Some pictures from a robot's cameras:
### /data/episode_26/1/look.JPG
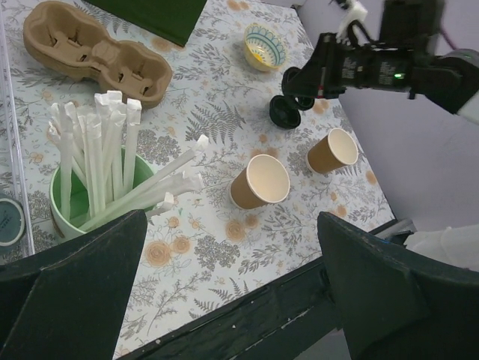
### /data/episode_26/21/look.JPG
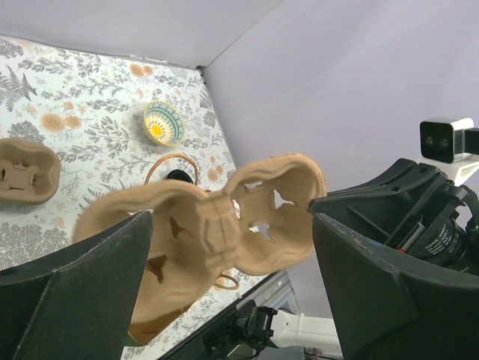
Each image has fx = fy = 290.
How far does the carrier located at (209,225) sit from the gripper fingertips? 0.089 meters.
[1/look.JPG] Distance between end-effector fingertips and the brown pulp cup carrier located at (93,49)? 0.437 meters.
